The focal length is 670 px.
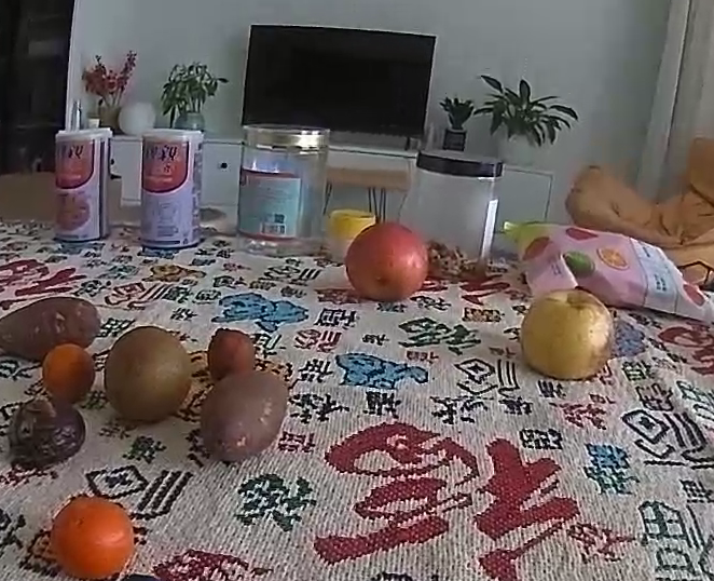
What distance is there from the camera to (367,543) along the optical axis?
0.844 feet

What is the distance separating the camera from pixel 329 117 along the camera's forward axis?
3.072 m

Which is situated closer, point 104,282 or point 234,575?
point 234,575

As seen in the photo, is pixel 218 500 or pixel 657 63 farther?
pixel 657 63

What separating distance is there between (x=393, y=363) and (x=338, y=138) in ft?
9.086

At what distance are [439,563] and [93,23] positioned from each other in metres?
3.441

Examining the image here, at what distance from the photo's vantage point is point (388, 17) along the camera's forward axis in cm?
294.4

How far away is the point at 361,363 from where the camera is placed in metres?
0.430

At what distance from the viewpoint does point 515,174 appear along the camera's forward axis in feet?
9.585

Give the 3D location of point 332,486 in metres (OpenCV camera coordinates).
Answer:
(-0.012, 0.089, 0.295)

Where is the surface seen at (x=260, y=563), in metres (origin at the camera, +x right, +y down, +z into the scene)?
(-0.040, 0.104, 0.242)

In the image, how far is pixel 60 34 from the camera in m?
3.020

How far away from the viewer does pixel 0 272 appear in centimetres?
58.0

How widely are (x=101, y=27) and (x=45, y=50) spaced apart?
328 mm

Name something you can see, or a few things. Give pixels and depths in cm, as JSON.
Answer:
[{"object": "yellow apple", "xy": [565, 333], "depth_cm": 41.6}, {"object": "tangerine", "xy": [93, 535], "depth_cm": 21.9}, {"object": "red apple", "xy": [385, 260], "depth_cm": 53.3}, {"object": "green-brown round fruit", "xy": [148, 374], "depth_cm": 32.4}, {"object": "snack bag", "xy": [618, 271], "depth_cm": 58.3}]

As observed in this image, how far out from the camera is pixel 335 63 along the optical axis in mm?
3003

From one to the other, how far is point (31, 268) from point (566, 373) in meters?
0.499

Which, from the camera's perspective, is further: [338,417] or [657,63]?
[657,63]
